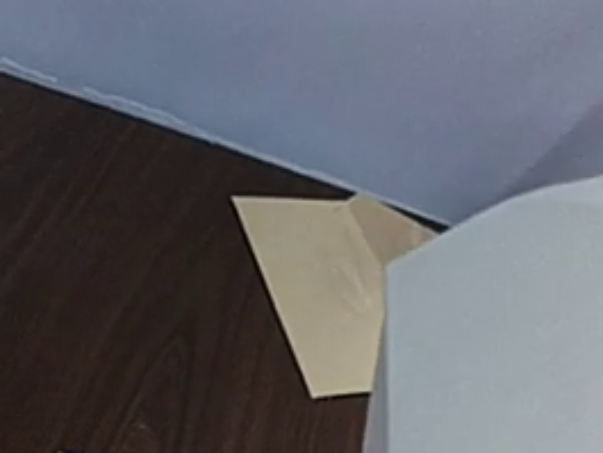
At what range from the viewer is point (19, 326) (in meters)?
0.477

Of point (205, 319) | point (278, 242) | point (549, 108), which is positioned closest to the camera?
point (205, 319)

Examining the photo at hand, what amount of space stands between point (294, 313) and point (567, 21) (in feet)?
1.197

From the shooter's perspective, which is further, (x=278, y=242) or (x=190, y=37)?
(x=190, y=37)

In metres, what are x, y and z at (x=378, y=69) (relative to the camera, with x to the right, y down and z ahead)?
(0.072, -0.149, 0.717)

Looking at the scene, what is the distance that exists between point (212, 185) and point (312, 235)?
9.9 centimetres

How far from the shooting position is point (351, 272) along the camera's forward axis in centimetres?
62.0

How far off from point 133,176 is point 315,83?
205 mm

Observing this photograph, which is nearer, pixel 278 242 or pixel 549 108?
pixel 278 242

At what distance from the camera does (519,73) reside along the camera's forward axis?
27.23 inches

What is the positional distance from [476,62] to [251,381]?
0.377 metres

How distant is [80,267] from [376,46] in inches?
13.56

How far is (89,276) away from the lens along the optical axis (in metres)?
0.533

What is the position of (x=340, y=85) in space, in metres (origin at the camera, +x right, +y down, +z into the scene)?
(0.036, -0.136, 0.733)

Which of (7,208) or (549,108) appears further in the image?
(549,108)

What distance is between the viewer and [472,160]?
0.748m

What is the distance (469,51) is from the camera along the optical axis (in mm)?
690

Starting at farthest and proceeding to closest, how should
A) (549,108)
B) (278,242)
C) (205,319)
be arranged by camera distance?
(549,108) → (278,242) → (205,319)

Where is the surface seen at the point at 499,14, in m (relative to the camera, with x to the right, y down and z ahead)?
(0.178, -0.195, 0.666)

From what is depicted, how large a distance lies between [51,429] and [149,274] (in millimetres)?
156

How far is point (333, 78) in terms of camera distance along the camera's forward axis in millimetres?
729

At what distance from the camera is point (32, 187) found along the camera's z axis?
592mm

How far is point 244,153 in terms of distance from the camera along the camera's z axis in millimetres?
720
